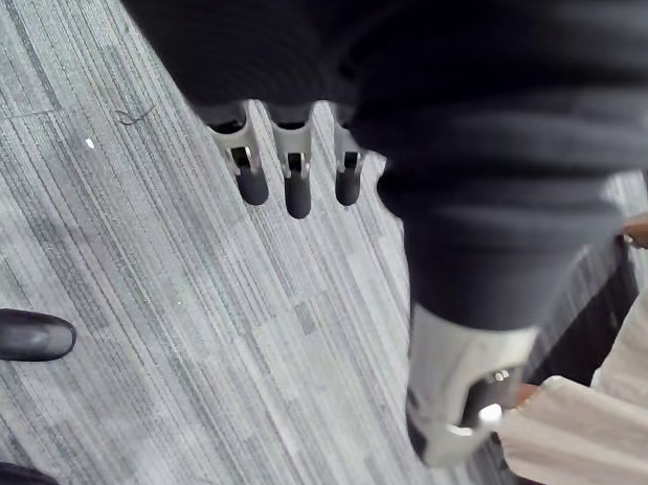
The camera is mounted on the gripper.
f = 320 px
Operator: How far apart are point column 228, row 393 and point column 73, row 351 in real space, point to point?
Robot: From point column 228, row 393 to point column 73, row 351 it is 25.1 cm.
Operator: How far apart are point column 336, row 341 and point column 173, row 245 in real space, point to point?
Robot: From point column 336, row 341 to point column 173, row 245 it is 39.5 cm.
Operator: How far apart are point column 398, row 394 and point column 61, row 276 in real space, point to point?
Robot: From point column 398, row 394 to point column 61, row 276 it is 73.8 cm.
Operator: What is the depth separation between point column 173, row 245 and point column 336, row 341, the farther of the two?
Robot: Relative to point column 173, row 245, point column 336, row 341 is further back by 15.1 cm.
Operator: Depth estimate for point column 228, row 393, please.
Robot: In this image, the depth of point column 228, row 393 is roughly 57.8 cm.
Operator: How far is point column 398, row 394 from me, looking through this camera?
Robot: The distance between the camera and point column 398, row 394 comes out to 78.8 cm.
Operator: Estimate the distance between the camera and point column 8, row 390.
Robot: The camera is separated from point column 8, row 390 by 43.4 cm.
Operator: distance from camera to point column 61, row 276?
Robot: From the lens, point column 61, row 276 is about 48.0 cm away.
